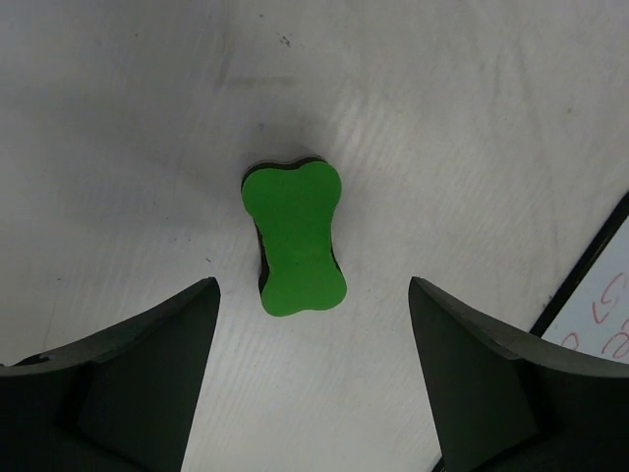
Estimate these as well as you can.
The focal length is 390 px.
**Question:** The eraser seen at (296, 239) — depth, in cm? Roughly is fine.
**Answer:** 17 centimetres.

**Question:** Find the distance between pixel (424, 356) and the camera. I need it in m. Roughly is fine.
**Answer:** 0.13 metres.

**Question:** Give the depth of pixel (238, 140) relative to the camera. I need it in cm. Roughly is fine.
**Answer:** 16 centimetres.

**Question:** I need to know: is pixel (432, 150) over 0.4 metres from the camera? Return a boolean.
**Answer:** False

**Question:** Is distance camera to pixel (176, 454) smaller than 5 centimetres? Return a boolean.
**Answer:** False

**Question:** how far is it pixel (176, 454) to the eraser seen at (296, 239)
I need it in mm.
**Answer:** 90 millimetres.

